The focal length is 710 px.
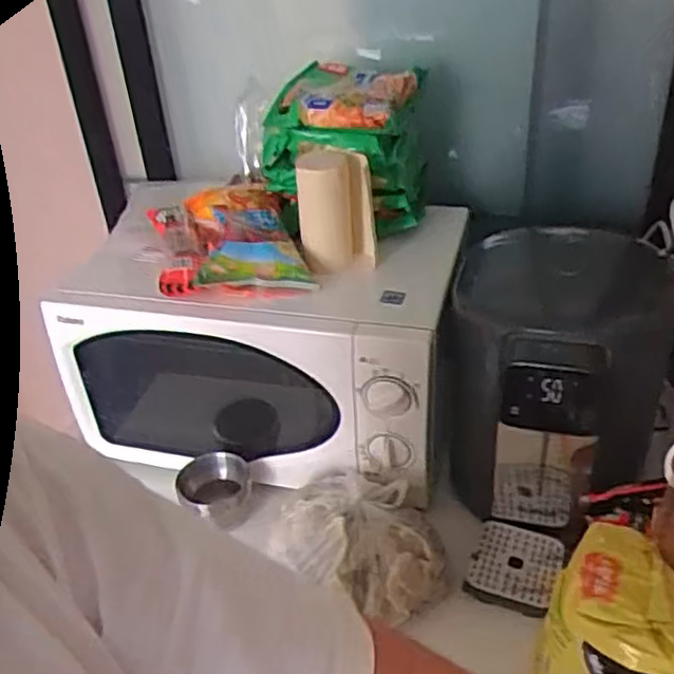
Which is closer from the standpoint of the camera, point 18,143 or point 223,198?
point 223,198

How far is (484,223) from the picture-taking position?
37.84 inches

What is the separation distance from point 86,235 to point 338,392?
2.567ft

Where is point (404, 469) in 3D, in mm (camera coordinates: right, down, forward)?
(76, 150, 802)

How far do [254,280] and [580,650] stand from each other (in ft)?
1.54

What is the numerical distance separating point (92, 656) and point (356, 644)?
120 millimetres

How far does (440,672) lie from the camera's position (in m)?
0.33

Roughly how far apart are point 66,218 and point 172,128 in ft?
1.03

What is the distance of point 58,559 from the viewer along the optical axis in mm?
232

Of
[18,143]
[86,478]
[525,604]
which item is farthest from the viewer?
[18,143]

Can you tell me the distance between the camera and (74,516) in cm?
24.1

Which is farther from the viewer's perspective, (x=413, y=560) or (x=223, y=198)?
(x=223, y=198)

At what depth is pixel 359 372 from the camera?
0.74 metres

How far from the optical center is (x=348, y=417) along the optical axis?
2.586 ft

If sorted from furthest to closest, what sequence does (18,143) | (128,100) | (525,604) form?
1. (18,143)
2. (128,100)
3. (525,604)

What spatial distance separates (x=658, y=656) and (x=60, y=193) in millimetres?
1217

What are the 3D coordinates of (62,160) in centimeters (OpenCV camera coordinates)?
(-50.8, -32.8, 131.6)

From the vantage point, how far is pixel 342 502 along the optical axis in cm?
76.3

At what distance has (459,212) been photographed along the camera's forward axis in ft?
3.04

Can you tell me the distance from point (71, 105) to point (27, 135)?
12.4cm

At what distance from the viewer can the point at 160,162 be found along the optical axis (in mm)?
1179

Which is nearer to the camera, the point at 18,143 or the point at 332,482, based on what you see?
the point at 332,482

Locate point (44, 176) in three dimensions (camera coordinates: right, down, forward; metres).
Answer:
(-0.550, -0.301, 1.337)
